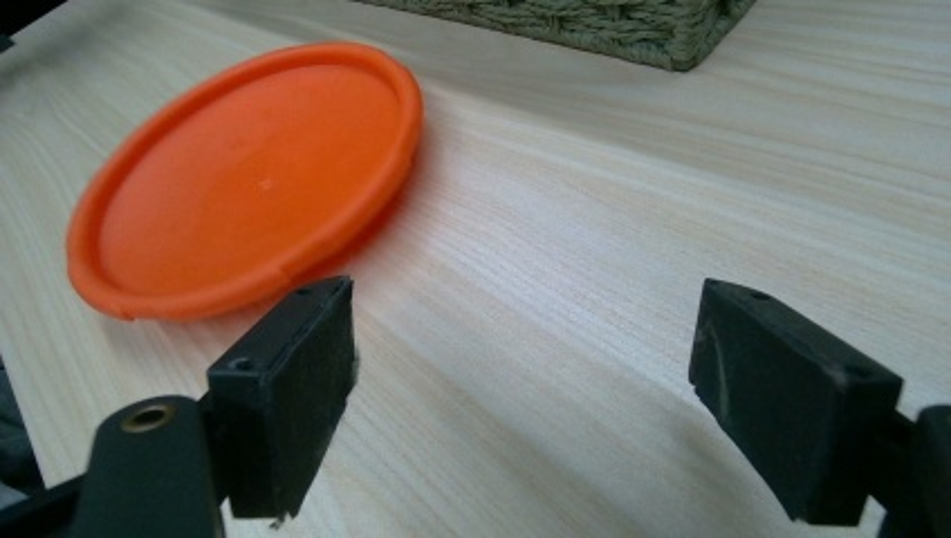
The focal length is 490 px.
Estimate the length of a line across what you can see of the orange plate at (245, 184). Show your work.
Physical span ≈ 14.5 cm
Edge pixels: (88, 301), (400, 67)
Span in the image = √((400 − 88)² + (301 − 67)²) = 390 px
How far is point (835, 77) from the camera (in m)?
0.160
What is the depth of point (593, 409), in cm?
12.3
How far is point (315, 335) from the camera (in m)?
0.076
